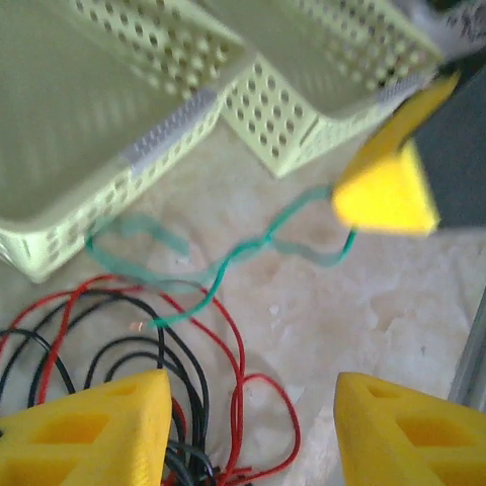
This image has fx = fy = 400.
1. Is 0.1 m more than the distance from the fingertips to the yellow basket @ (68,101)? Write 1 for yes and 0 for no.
0
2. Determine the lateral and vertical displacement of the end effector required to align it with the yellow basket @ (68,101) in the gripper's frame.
left by 0.142 m and up by 0.039 m
